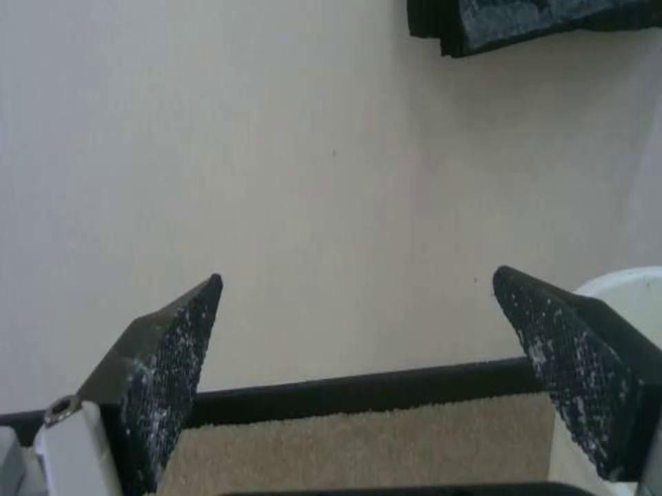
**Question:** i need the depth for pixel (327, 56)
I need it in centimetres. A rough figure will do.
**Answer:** 37

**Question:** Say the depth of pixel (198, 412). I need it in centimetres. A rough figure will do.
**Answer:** 55

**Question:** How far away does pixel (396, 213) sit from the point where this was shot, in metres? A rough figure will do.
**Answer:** 0.44

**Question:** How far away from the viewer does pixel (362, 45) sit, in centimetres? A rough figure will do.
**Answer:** 37

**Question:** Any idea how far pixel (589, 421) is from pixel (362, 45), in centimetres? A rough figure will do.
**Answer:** 35

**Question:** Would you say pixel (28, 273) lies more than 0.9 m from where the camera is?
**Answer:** no

